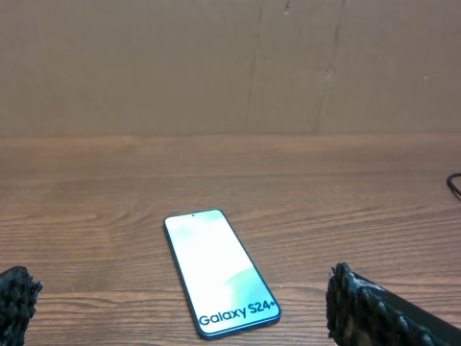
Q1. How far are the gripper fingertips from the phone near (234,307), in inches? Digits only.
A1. 7.8

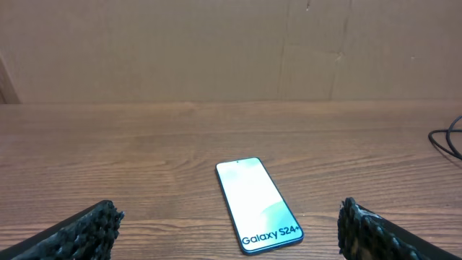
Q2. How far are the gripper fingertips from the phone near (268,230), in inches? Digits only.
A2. 7.8

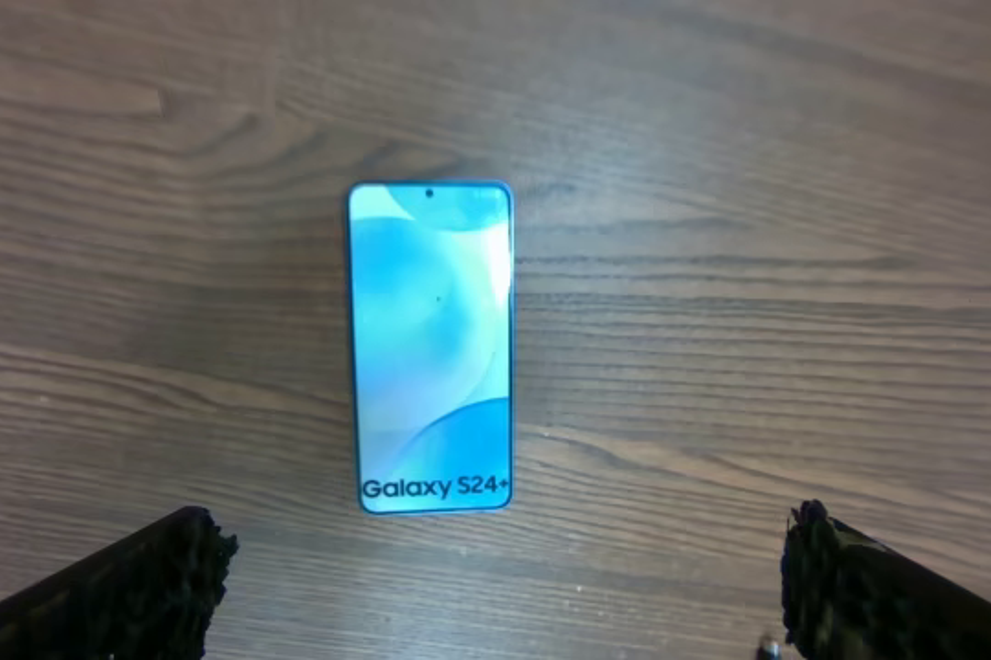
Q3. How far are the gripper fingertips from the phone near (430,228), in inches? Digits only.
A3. 7.6

